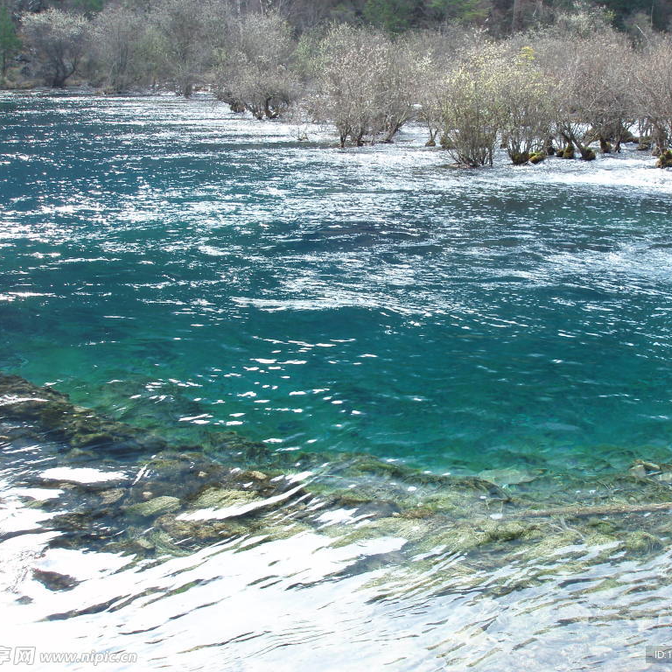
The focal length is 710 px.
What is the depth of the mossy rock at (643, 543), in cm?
525.0
